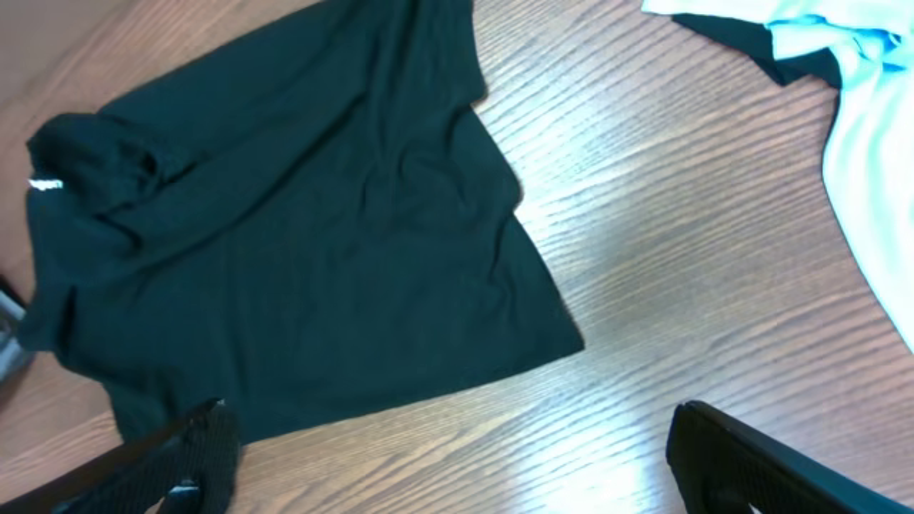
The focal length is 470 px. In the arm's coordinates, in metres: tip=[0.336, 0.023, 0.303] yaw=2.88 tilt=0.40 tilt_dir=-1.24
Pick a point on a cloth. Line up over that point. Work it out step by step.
Cloth: pixel (859, 27)
Spot straight below the gripper: (538, 260)
Offset right in the picture ≈ 0.207 m
Offset up in the picture ≈ 0.164 m
Picture right, in the arm's axes = (cos(yaw), sin(yaw)) = (cos(2.88), sin(2.88)) = (-0.966, 0.259)
Picture up, in the arm's axes = (-sin(yaw), cos(yaw)) = (-0.259, -0.966)
Move = offset right × picture right + offset up × picture up = 0.207 × (-0.966, 0.259) + 0.164 × (-0.259, -0.966) = (-0.242, -0.105) m
New position = tip + move = (0.336, 0.023) + (-0.242, -0.105) = (0.094, -0.082) m
Length of the move = √((-0.242)² + (-0.105)²) = 0.264 m
Lined up before the move (within 0.02 m)? 0.264 ≥ 0.02, so no
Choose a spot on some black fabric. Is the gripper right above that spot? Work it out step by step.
Black fabric: pixel (290, 266)
Spot straight below the gripper: (538, 260)
Offset right in the picture ≈ -0.241 m
Offset up in the picture ≈ -0.014 m
Picture right, in the arm's axes = (cos(yaw), sin(yaw)) = (cos(2.88), sin(2.88)) = (-0.966, 0.259)
Picture up, in the arm's axes = (-sin(yaw), cos(yaw)) = (-0.259, -0.966)
Move = offset right × picture right + offset up × picture up = -0.241 × (-0.966, 0.259) + (-0.014) × (-0.259, -0.966) = (0.236, -0.049) m
New position = tip + move = (0.336, 0.023) + (0.236, -0.049) = (0.572, -0.026) m
Length of the move = √(0.236² + (-0.049)²) = 0.241 m
Lined up (within 0.02 m)? 0.241 ≥ 0.02, so no
